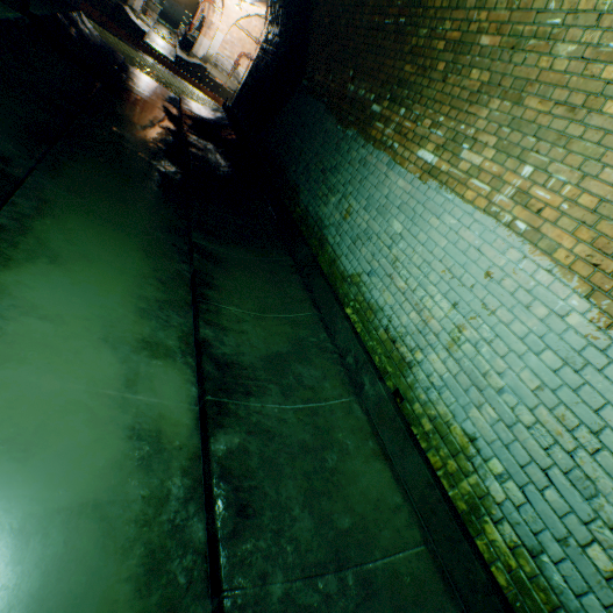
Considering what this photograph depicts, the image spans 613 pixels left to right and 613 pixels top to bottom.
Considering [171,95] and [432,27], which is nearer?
[432,27]

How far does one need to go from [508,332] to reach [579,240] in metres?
0.76

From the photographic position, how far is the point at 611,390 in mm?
2018

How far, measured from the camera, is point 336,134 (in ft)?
19.1

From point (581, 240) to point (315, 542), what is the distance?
2.61 metres

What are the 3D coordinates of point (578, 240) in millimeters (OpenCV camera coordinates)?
(1836, -446, 2398)

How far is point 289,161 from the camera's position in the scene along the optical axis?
705 cm

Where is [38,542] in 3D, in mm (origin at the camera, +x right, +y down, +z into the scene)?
(-1193, 1060, 1742)

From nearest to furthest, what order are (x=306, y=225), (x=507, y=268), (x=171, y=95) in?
(x=507, y=268)
(x=306, y=225)
(x=171, y=95)

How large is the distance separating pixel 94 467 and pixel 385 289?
9.22 ft

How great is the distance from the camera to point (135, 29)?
20.5 meters

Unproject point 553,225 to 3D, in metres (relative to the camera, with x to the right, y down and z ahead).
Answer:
(1.78, -0.58, 2.57)

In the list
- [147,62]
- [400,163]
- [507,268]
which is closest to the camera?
[507,268]

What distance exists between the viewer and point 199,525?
220 centimetres

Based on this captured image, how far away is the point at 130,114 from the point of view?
7667mm

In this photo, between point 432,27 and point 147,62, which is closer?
point 432,27

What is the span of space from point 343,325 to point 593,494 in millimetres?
2495

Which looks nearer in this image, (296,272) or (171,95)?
(296,272)

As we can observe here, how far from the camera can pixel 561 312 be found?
2360mm

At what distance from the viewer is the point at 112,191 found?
4.71 meters

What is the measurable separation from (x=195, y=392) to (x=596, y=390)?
2.71 meters

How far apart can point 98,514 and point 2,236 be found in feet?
7.74

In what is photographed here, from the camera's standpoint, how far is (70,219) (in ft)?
12.4
